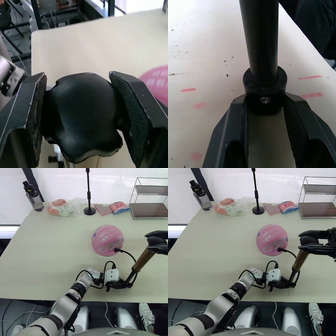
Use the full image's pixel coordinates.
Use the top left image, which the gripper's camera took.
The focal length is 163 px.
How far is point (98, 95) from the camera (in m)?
0.07
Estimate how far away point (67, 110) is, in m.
0.07
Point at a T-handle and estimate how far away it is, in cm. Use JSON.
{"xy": [81, 124], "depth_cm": 6.9}
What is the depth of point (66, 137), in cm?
6.8
